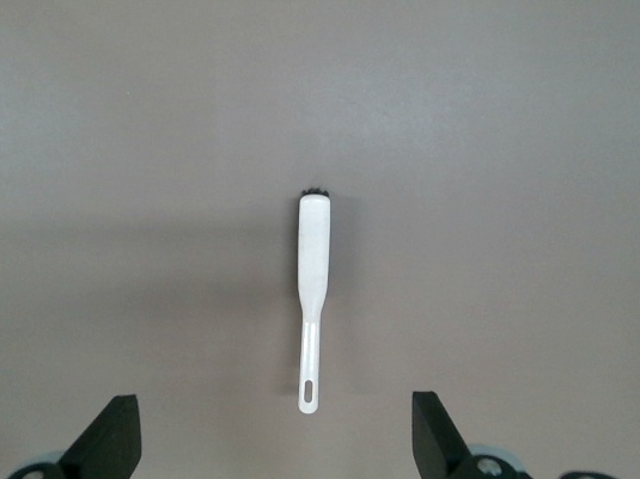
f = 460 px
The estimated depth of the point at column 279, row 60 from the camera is 586 millimeters.
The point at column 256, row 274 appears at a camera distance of 643 millimeters.
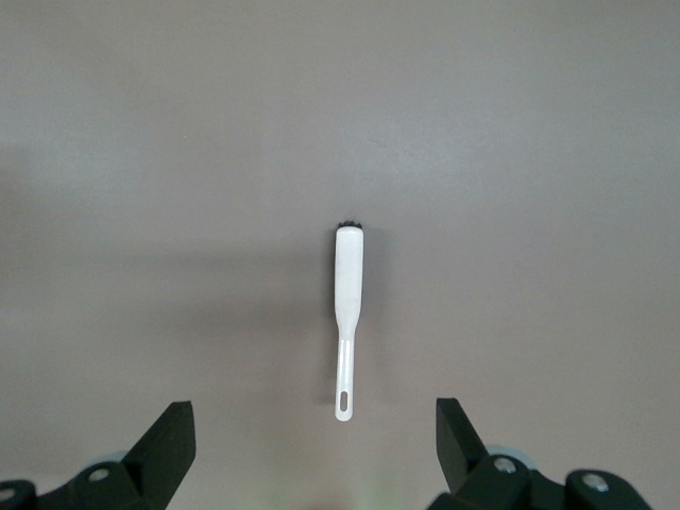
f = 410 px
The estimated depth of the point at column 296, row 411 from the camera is 679 millimeters.
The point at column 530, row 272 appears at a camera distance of 631 millimeters.
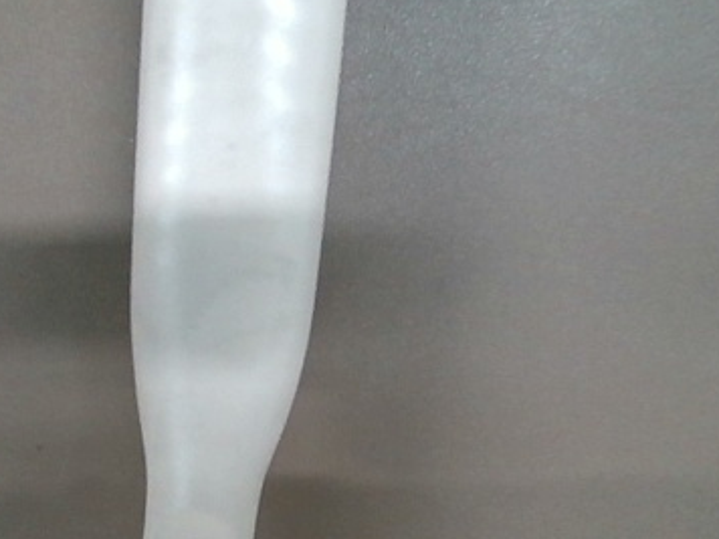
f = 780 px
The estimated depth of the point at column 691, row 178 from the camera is 205 millimeters.
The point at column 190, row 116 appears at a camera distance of 153 millimeters.
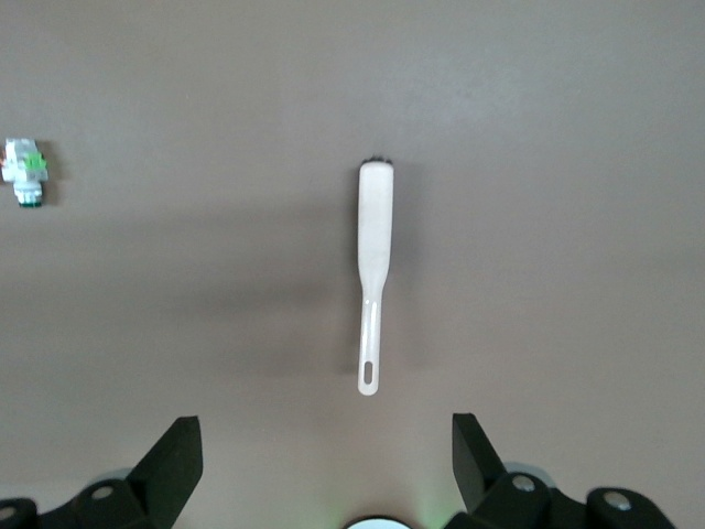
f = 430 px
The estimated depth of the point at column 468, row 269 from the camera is 557 millimeters.
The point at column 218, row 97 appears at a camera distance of 511 millimeters.
